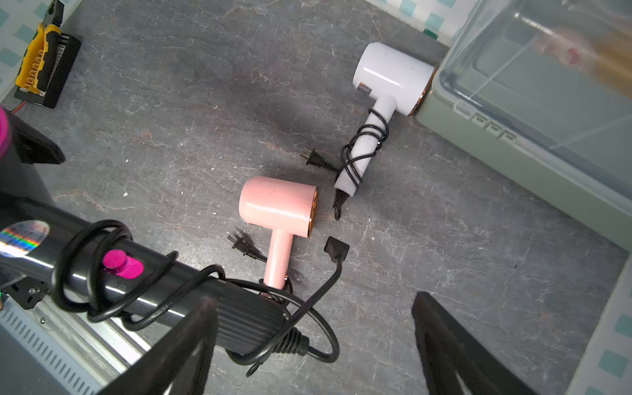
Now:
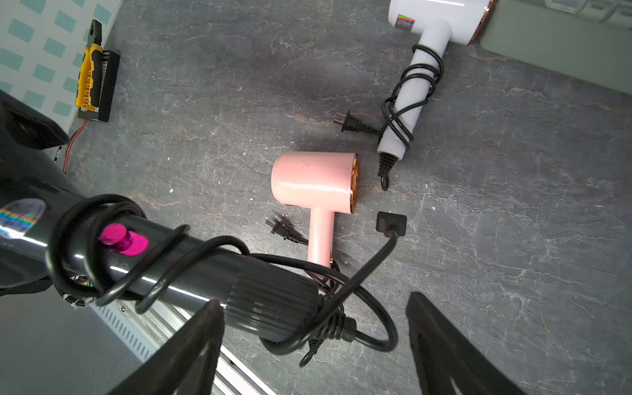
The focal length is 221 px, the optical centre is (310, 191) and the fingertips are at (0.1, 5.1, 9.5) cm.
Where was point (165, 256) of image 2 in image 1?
[158, 280]
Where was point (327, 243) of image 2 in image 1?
[283, 262]
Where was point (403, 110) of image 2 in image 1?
[357, 158]
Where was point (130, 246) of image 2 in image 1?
[126, 269]
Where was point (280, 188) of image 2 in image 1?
[247, 208]
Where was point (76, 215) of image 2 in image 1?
[82, 240]
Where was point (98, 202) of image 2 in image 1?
[100, 227]
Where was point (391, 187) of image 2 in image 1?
[342, 218]
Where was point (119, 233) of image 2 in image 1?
[121, 259]
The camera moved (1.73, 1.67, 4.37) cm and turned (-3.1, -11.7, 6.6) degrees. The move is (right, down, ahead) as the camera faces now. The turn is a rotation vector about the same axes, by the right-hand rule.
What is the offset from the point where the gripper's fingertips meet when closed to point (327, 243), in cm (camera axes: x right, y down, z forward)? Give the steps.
Same point in image 1: (283, 262)
Lens distortion: small
Without the rotation = (283, 262) rotated by (3.1, 11.7, -6.6) degrees = (336, 249)
Parallax in x = 336 - 327 = 9 px, too small to triangulate
Depth: about 29.9 cm
Right of the camera: about 2.2 cm
Down from the camera: about 6.6 cm
Offset = (right, down, depth) - fingertips = (2.2, 6.6, 29.9) - (0.1, 5.1, 9.5) = (2.1, 1.5, 20.4) cm
If I closed now, would that point be between the fingertips? no
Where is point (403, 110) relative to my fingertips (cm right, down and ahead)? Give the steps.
Same point in image 1: (357, 158)
Lens distortion: small, but non-square pixels can throw off triangulation
Depth: about 27.2 cm
Right of the camera: about 11.4 cm
Down from the camera: about -9.3 cm
Offset = (right, down, depth) - fingertips = (11.4, -9.3, 27.2) - (0.1, 5.1, 9.5) = (11.3, -14.4, 17.7) cm
If I closed now, would that point be between the fingertips? no
